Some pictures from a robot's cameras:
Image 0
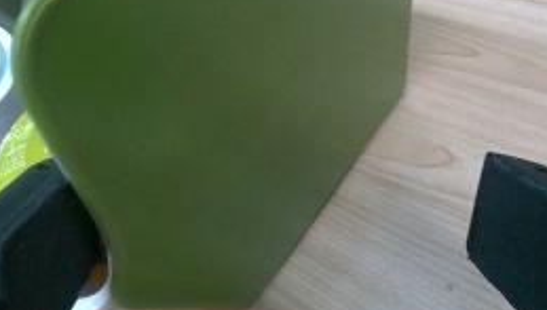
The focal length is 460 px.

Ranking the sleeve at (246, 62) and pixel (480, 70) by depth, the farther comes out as pixel (480, 70).
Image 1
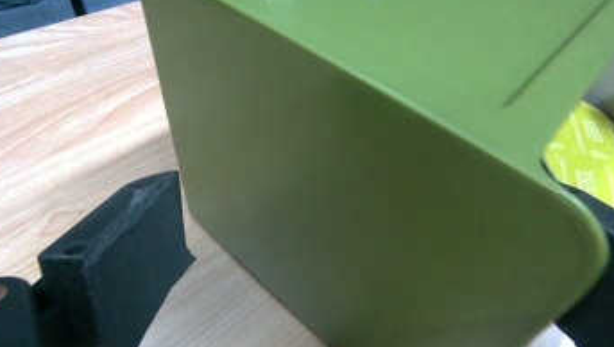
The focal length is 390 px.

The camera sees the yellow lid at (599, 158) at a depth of 0.15 m.
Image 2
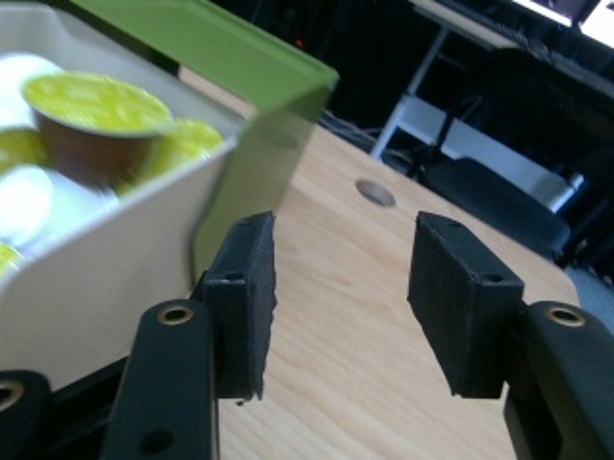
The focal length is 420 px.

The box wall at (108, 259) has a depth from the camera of 0.14 m.
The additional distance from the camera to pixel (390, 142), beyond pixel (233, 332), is 2.10 m.
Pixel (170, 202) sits 0.15 m from the camera.
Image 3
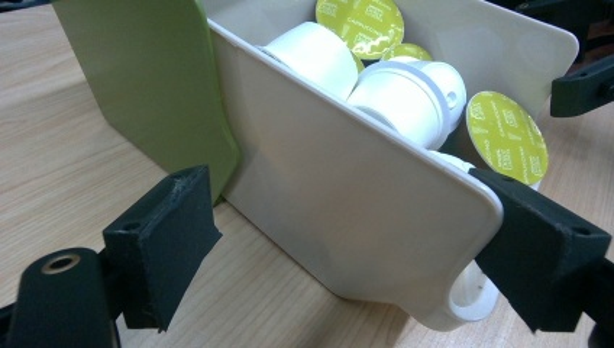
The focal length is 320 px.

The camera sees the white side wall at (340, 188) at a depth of 0.10 m.
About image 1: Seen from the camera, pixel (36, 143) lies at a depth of 0.23 m.
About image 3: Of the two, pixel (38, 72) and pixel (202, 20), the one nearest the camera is pixel (202, 20).
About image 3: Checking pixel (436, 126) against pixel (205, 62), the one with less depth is pixel (205, 62).
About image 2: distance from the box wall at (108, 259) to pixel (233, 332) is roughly 0.08 m
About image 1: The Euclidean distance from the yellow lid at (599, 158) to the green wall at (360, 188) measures 0.12 m.
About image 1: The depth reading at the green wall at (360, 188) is 0.09 m.
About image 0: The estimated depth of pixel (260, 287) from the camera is 0.16 m.
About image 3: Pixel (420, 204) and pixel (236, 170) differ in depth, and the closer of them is pixel (420, 204).
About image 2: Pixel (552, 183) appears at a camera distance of 1.81 m.
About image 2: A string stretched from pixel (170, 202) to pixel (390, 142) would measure 2.13 m.
